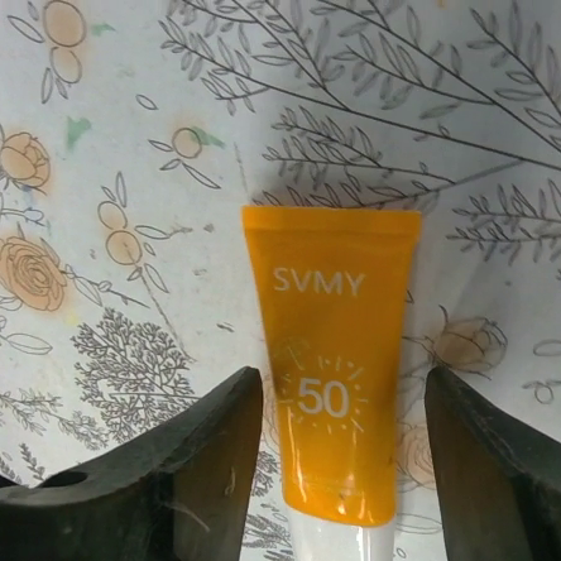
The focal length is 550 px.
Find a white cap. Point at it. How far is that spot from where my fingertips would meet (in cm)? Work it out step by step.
Where the fingertips would meet: pixel (343, 377), depth ≈ 14.9 cm
White cap: pixel (343, 550), depth ≈ 16.9 cm
Ahead = object depth − fingertip depth = 16.9 − 14.9 = 2.0 cm
Right of the fingertips ≈ 0.0 cm
Down from the fingertips ≈ 5.6 cm
Straight-line distance = √(ahead² + right² + down²) = √(2.0² + 0.0² + 5.6²) = 5.9 cm
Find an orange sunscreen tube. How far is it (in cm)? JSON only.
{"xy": [331, 253], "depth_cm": 12.7}
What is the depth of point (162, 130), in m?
0.144
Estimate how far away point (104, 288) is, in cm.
17.5
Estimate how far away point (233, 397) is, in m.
0.116
